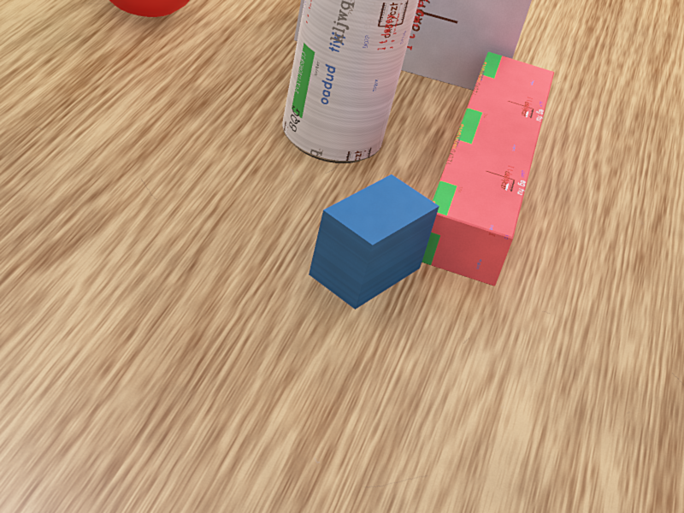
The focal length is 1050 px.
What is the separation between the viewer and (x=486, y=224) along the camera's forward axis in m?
0.58

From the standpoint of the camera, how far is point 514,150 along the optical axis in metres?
0.65

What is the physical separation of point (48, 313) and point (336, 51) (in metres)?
0.23

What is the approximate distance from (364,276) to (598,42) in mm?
426

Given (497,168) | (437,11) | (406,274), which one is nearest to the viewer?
(406,274)

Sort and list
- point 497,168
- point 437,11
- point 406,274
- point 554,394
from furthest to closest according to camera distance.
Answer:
point 437,11 → point 497,168 → point 406,274 → point 554,394

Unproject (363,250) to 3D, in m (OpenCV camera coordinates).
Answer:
(0.011, -0.003, 0.539)

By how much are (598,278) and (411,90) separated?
8.30 inches

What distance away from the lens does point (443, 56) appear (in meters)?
0.76

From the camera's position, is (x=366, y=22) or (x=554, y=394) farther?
(x=366, y=22)

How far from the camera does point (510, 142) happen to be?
0.65 meters

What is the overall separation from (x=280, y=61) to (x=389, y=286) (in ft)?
0.79

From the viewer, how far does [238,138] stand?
26.13 inches

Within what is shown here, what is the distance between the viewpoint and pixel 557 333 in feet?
1.90

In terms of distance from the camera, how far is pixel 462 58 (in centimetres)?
75.4

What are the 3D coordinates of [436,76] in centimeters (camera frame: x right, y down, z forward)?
(6.9, -13.1, 76.7)

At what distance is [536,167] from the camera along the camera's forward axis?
2.312ft

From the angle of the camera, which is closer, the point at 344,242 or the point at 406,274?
the point at 344,242

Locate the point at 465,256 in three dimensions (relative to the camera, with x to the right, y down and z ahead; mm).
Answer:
(69, 0, 591)

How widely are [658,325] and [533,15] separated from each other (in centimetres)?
37.6

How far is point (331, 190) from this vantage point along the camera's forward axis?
0.64m

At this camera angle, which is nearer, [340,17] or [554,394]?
[554,394]

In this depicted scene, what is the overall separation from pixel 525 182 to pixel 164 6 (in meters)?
0.29
